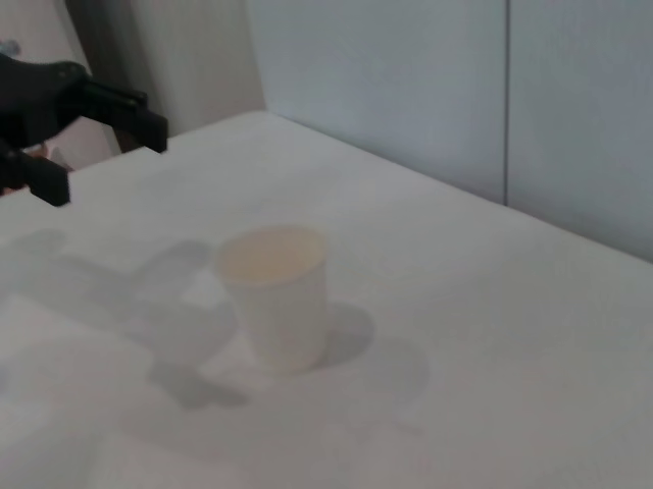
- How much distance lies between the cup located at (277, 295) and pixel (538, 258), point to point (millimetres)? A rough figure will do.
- approx. 230 mm
